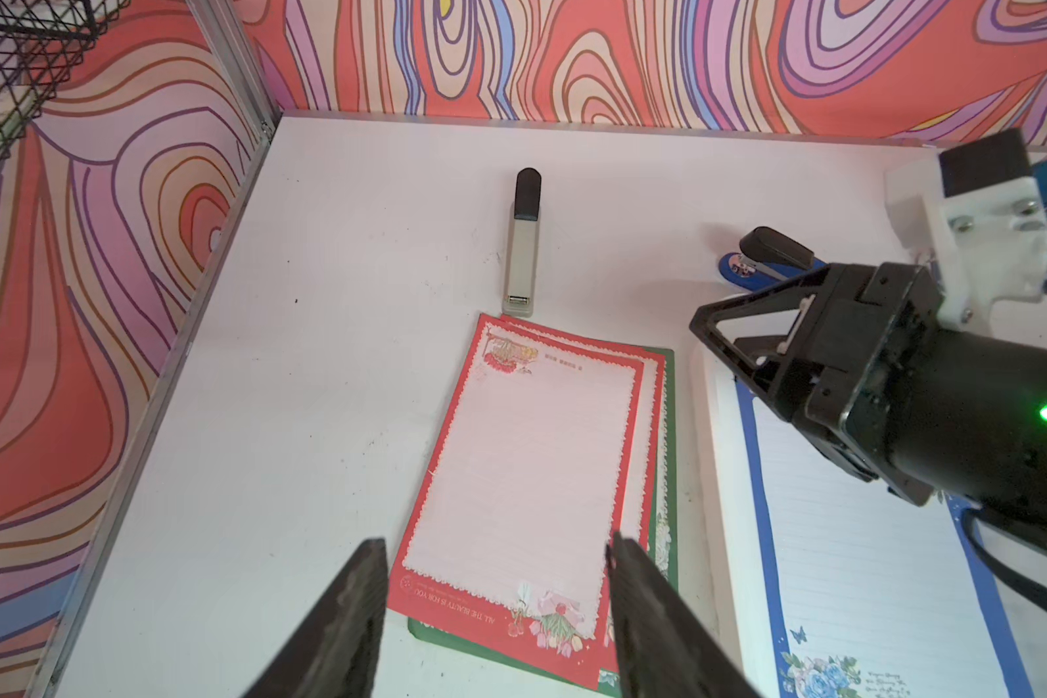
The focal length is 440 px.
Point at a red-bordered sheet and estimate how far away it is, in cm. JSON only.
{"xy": [520, 626], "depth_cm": 33.6}
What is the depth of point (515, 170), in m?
0.57
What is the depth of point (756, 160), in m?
0.59
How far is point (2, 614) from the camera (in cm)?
32.6
